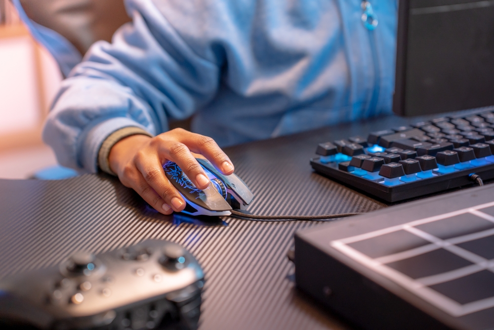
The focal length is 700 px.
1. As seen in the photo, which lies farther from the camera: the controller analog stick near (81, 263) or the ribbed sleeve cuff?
the ribbed sleeve cuff
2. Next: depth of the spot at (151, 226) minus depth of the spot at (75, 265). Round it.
~14 cm
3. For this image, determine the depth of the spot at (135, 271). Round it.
~47 cm
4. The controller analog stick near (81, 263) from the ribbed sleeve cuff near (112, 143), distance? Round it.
~35 cm
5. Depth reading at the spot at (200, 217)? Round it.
~63 cm
